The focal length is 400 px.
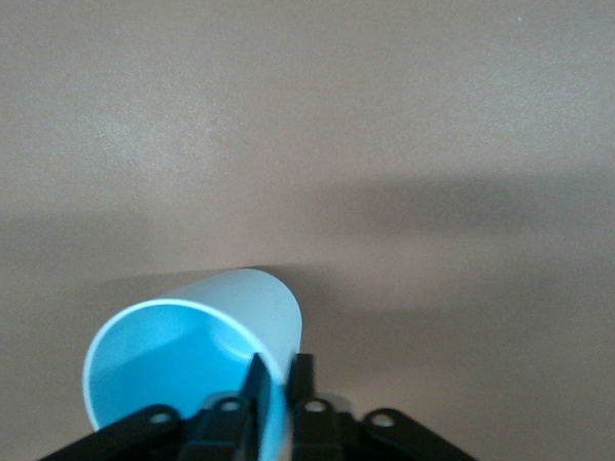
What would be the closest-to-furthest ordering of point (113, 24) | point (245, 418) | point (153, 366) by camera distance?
point (245, 418) → point (153, 366) → point (113, 24)

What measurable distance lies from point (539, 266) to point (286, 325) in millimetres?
146

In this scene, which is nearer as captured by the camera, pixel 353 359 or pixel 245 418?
pixel 245 418

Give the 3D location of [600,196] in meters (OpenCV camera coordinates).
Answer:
(0.156, -0.018, 0.211)

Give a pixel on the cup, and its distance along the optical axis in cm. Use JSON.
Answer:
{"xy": [195, 369], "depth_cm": 19.4}

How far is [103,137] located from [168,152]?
0.034 m

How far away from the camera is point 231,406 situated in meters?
0.116

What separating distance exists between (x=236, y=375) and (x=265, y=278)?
55 millimetres

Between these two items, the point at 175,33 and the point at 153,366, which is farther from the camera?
the point at 175,33

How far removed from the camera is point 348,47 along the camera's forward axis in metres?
0.200

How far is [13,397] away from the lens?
0.231 m

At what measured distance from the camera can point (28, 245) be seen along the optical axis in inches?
8.52

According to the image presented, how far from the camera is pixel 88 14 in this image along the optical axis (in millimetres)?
198

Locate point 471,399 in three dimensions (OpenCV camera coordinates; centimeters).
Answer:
(9.6, 10.0, 23.0)

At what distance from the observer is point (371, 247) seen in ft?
0.709

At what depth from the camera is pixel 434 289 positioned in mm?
220

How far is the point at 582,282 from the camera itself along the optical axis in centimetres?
21.9

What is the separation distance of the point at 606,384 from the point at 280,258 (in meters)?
0.204
